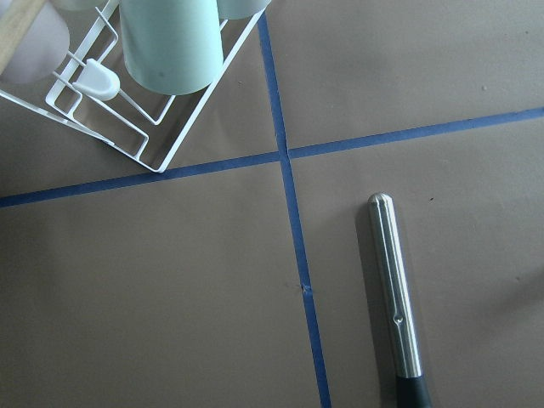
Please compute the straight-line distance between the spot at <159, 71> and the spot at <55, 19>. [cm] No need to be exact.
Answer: 10 centimeters.
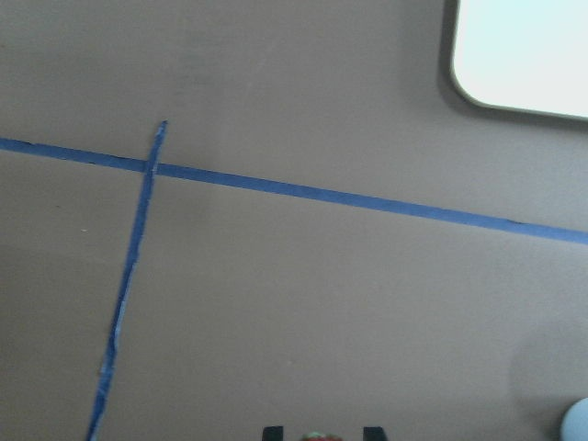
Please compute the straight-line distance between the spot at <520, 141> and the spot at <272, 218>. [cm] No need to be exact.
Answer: 21 centimeters.
